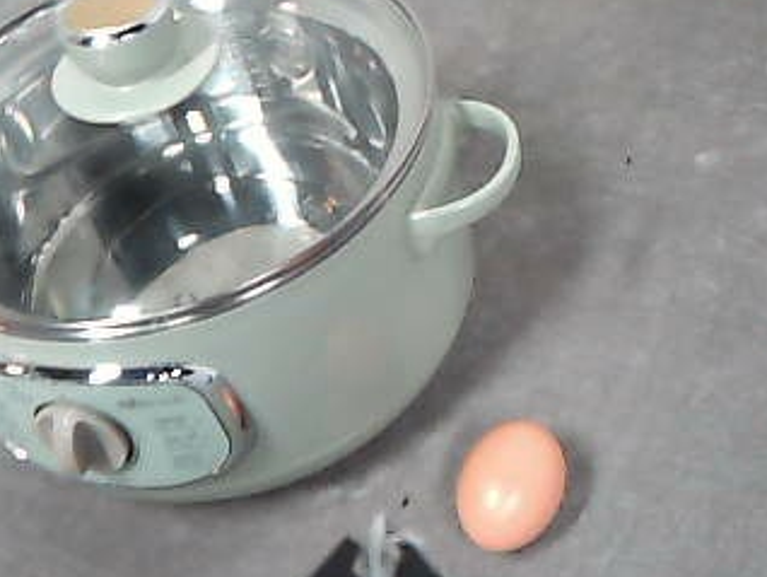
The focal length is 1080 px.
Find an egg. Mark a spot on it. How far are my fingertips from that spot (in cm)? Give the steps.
Where the fingertips would meet: at (384, 562), depth ≈ 13.4 cm
Egg: at (514, 469), depth ≈ 44.0 cm
Forward = object depth - fingertip depth = 44.0 - 13.4 = 30.6 cm
Right of the fingertips ≈ 5.2 cm
Down from the fingertips ≈ 2.2 cm
Total distance = √(forward² + right² + down²) = √(30.6² + 5.2² + 2.2²) = 31.1 cm
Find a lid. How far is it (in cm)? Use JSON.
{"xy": [186, 184], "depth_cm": 54.6}
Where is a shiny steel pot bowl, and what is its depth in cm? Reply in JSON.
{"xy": [182, 232], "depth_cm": 56.0}
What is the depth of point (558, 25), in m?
0.663
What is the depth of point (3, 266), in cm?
49.5
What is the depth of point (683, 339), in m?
0.505
